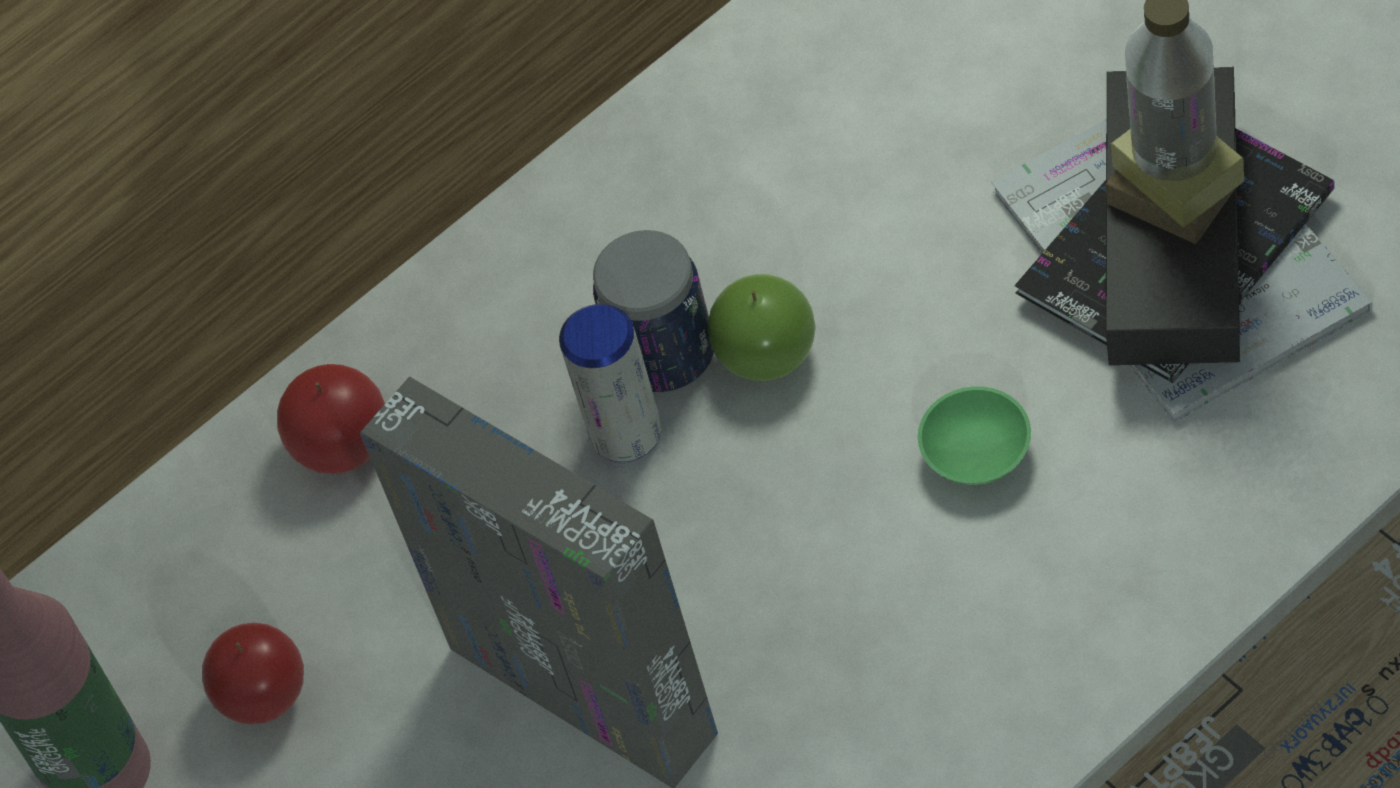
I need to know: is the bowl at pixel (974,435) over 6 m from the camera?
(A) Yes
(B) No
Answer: B
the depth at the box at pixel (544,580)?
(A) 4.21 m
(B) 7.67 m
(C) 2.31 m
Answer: C
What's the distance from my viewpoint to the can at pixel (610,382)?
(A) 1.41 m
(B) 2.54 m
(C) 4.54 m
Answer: B
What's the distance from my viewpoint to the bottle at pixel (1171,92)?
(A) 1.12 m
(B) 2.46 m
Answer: B
